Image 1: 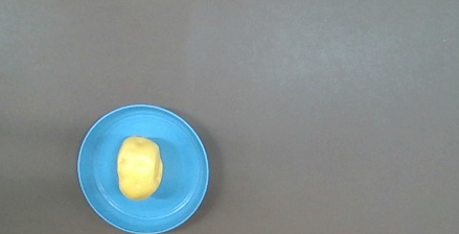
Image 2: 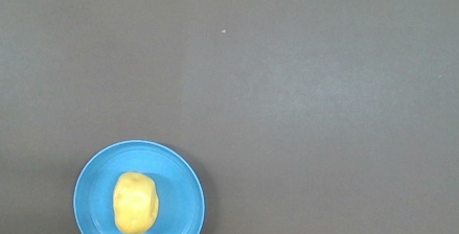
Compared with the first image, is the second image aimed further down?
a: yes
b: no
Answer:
b
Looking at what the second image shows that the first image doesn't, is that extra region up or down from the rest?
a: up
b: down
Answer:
a
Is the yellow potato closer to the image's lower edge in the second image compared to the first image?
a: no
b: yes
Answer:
b
